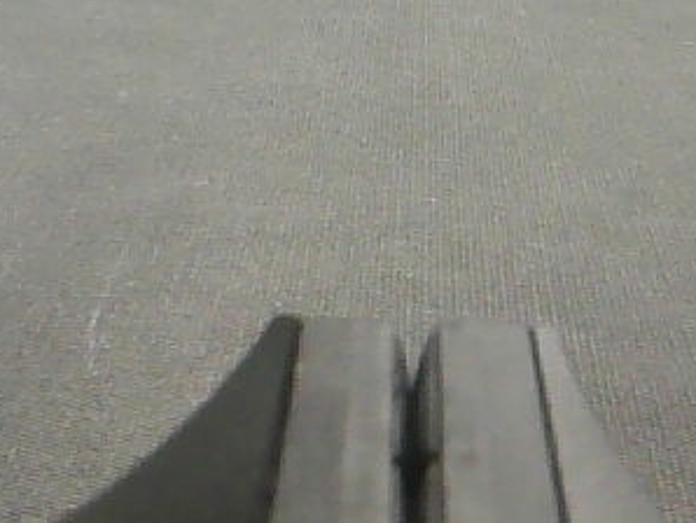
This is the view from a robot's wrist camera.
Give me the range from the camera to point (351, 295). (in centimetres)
37.4 centimetres
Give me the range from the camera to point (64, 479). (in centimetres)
30.1 centimetres
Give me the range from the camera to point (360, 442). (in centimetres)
9.6 centimetres
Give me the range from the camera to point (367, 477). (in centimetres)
9.3 centimetres
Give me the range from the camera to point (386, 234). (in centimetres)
40.8 centimetres
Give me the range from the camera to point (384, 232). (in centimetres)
41.0 centimetres
